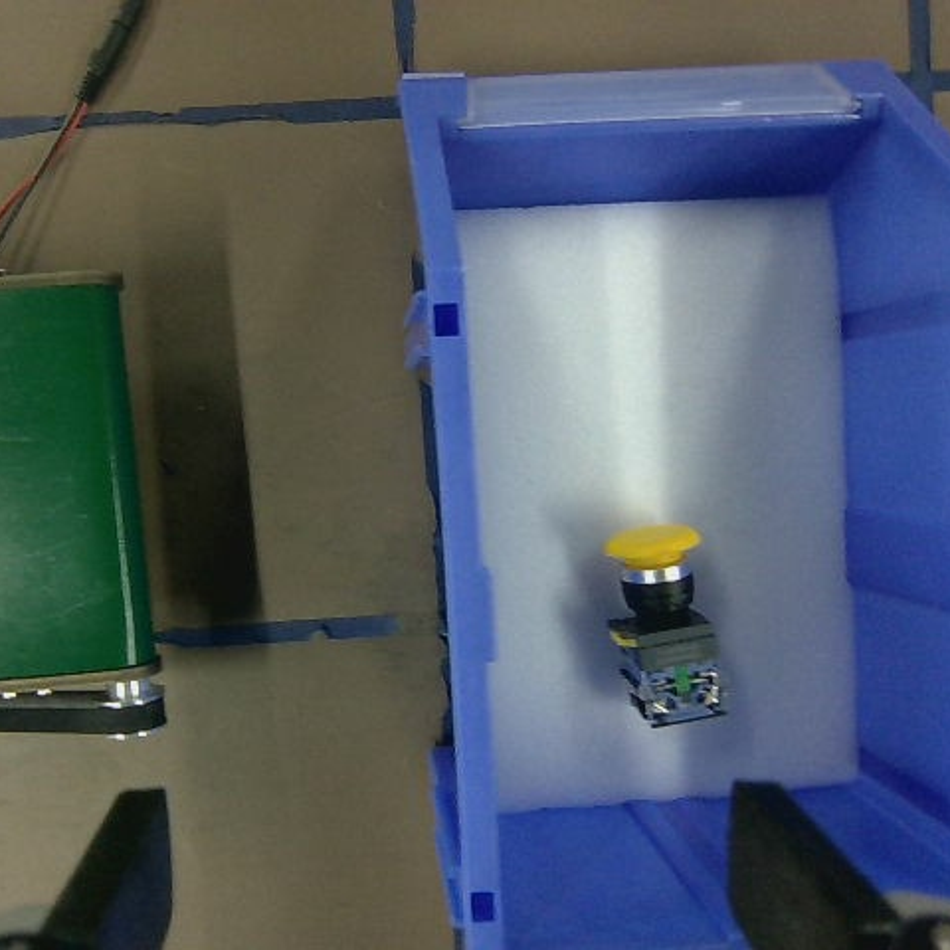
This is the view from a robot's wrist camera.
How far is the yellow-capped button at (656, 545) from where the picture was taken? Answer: 0.376 m.
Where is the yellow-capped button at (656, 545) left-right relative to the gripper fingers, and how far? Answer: Right: 0.102 m.
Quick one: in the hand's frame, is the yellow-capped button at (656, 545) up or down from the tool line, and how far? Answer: Up: 0.005 m.
